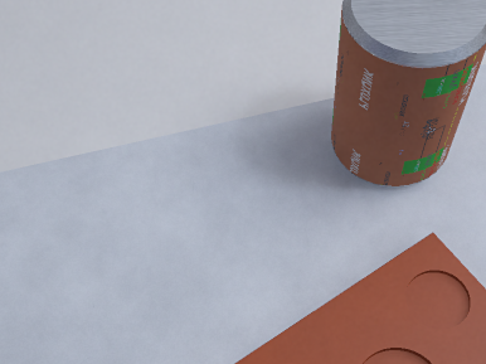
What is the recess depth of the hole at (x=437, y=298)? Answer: About 0.3 centimeters
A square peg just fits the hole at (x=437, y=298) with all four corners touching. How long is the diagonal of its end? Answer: About 3.4 centimeters
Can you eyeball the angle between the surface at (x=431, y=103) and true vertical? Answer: About 0°
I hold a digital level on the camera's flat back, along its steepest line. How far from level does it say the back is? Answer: About 34°
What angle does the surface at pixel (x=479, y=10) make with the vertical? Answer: About 90°
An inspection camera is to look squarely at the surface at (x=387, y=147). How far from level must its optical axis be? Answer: About 0°
